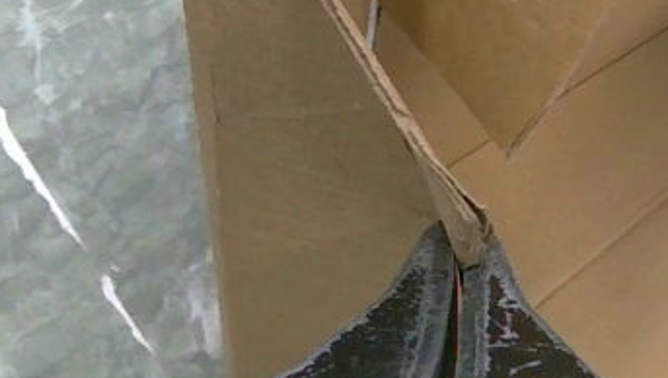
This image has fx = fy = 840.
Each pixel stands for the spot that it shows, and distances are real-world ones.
How far are the spot at (359,279) and the spot at (651,8) from each other? Roughly is fine. Answer: Straight line: 9 inches.
By how much does the camera's distance to the spot at (160,88) exceed its distance to the spot at (359,279)? Roughly is fine. Answer: Around 6 inches, I think.
For this image, determine the depth of the spot at (651,8). Roughly is fine. Answer: The spot at (651,8) sits about 12 inches away.
